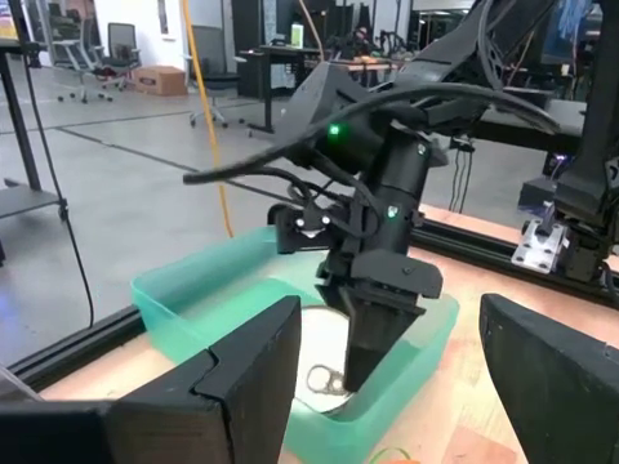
Can you tell how far point (355, 121) is from the camera (meters)?
Answer:
I'd estimate 0.30 m.
distance camera point (70, 84)
[meters]
Answer:
About 6.07 m from the camera.
camera-to-point (165, 117) minus camera-to-point (18, 409) (meters)?
Answer:
Approximately 5.38 m.
